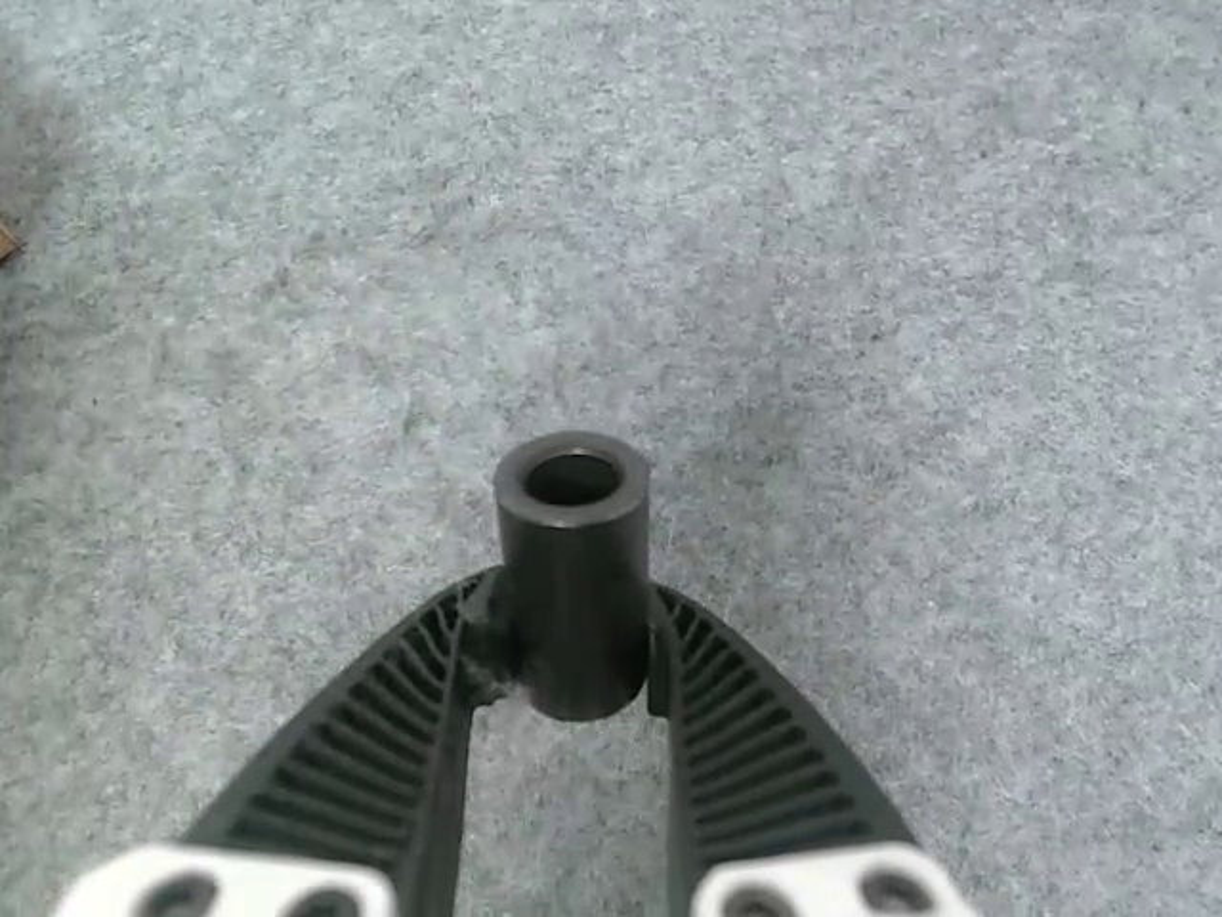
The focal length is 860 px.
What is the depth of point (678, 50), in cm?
32.4
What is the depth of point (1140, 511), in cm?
25.2
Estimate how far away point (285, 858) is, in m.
0.076
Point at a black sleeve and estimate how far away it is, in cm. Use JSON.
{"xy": [575, 572], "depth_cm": 11.1}
